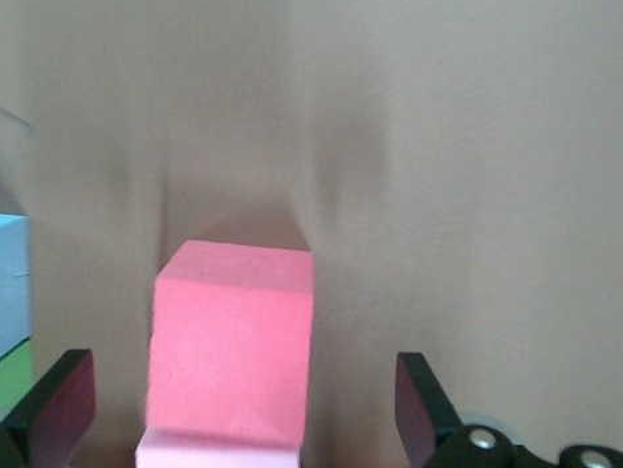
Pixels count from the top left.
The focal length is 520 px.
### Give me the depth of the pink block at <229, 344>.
0.179m.

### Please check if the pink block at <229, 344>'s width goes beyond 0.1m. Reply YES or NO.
NO.

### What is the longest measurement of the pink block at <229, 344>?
0.078m.

